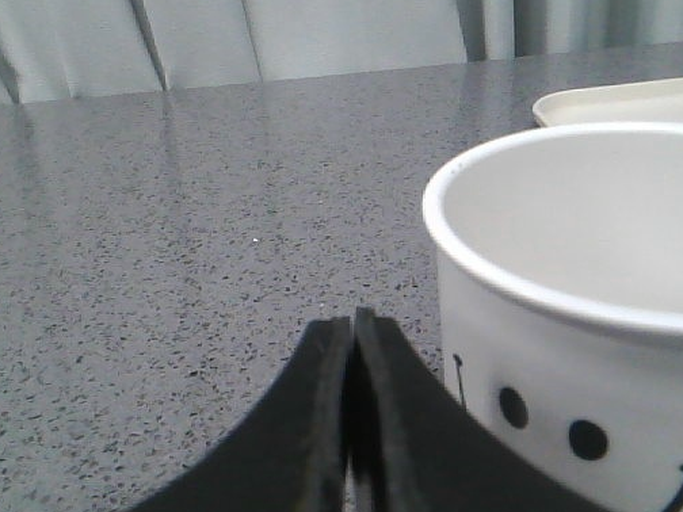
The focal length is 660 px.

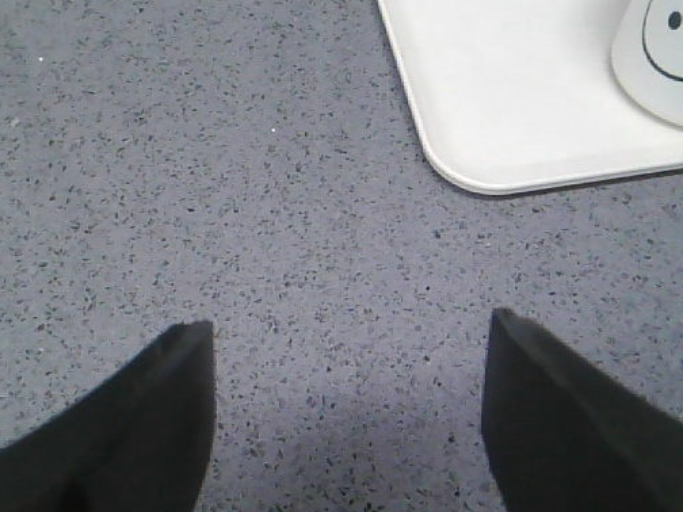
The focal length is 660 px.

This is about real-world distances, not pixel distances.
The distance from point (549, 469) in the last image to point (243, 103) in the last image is 0.284 m.
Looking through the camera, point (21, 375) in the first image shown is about 0.252 m away.
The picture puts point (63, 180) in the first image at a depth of 0.426 m.
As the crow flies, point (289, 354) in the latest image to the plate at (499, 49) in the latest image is 0.209 m.
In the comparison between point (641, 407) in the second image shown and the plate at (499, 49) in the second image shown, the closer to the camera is point (641, 407) in the second image shown.
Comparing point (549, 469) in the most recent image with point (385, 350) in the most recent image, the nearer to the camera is point (549, 469) in the most recent image.
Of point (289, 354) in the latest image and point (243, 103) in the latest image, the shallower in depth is point (289, 354) in the latest image.
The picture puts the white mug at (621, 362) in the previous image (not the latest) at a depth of 0.107 m.
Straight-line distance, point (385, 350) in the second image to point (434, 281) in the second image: 0.039 m.
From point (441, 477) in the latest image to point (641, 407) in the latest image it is 0.184 m.
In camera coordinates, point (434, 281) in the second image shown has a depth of 0.297 m.
